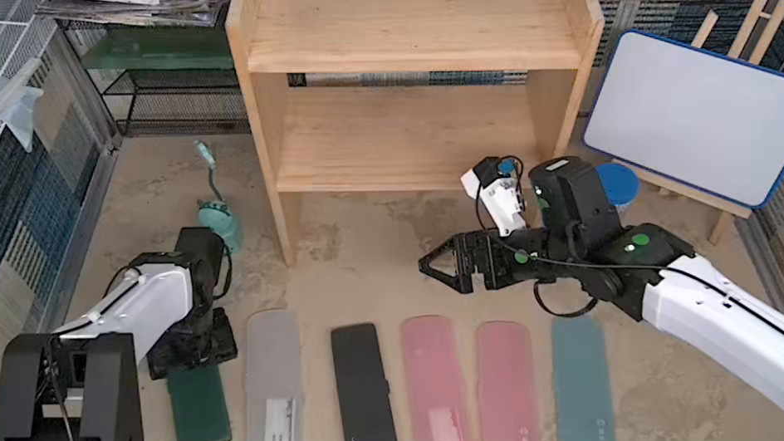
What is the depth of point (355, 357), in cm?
91.7
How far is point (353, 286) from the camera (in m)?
1.026
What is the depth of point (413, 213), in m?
1.102
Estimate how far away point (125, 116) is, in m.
1.142
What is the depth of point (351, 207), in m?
1.114
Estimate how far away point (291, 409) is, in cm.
87.1
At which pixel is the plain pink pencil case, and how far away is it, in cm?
(507, 379), 91.0 cm
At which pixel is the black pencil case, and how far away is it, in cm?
(367, 411), 86.4 cm
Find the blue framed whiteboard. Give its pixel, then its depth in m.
(657, 95), 0.950 m
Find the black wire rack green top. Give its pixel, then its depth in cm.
(157, 81), 117.1 cm
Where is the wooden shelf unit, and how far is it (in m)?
(355, 75), 1.193 m
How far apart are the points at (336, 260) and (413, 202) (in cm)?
17.5
